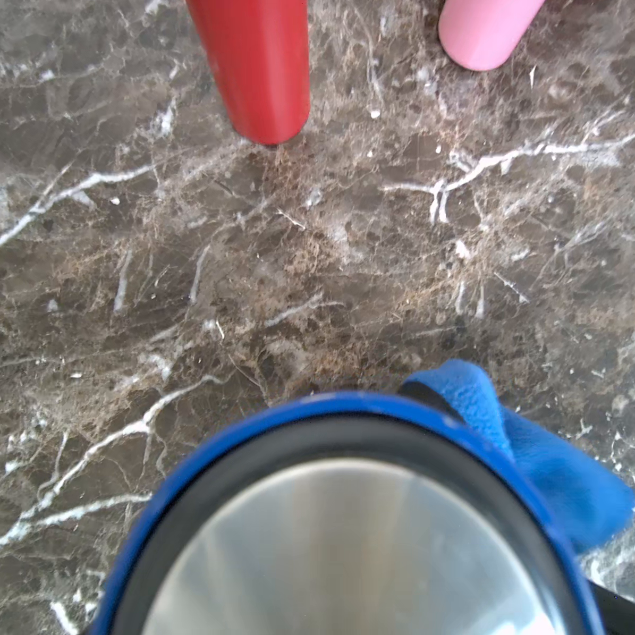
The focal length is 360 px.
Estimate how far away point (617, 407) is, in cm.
27.5
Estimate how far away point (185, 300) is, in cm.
26.2
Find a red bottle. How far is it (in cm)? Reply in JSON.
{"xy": [253, 34], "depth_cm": 18.5}
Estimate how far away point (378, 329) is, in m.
0.27
